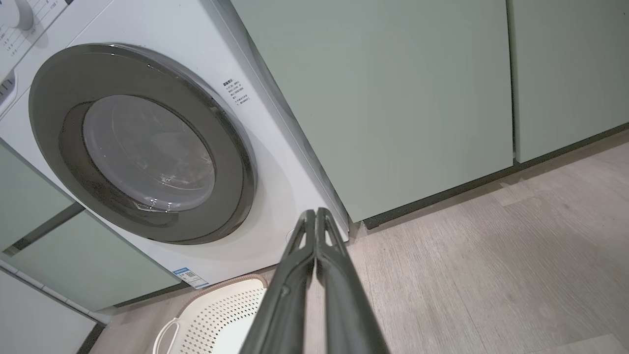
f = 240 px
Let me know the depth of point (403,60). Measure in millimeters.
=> About 428mm
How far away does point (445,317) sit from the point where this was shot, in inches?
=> About 18.0in
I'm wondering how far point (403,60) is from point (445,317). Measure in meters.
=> About 0.494m
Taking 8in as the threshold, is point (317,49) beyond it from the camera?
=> Yes
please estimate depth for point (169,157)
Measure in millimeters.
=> About 574mm
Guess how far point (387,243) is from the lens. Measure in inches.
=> About 25.8in
